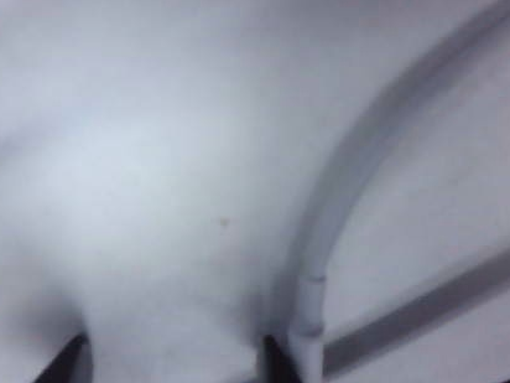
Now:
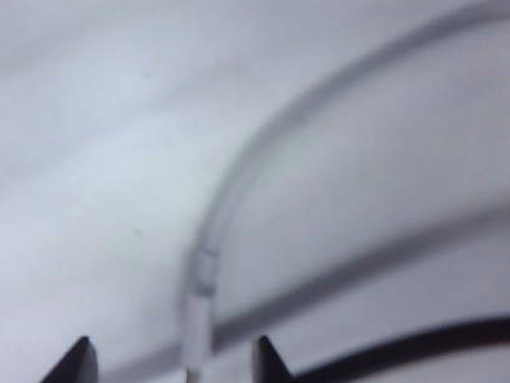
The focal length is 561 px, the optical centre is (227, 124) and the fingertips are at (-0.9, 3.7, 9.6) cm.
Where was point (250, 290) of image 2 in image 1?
[358, 309]
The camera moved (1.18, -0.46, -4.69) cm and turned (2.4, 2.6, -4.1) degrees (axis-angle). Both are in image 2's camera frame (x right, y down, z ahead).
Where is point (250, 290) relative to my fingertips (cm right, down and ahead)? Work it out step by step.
Match in image 1: (358, 309)
Lens distortion: small
With the camera's turn undone = (358, 309) rotated by (-2.4, -2.6, 4.1) degrees = (319, 342)
Shift in x = 319 - 250 = 69 px
Pixels from centre = 319 - 227 = 92 px
Depth = (focal length · move right - pixels from centre · move ahead) / shift = (561 · 1.18 - 92 · (-4.69)) / 69 = (661.98 - (-431.48)) / 69 = 1093.46 / 69 = 15.8 cm
Right of the camera = (x - centre x) · depth / focal length = (250 - 227) · 15.8 / 561 = 0.6 cm
Down from the camera = (y - centre y) · depth / focal length = (290 - 124) · 15.8 / 561 = 4.7 cm
From the fingertips = (right, down, depth) - fingertips = (0.6, 4.7, 15.8) - (-0.9, 3.7, 9.6) = (1.5, 1.0, 6.2) cm
Would the fingertips close on that exact spot? no
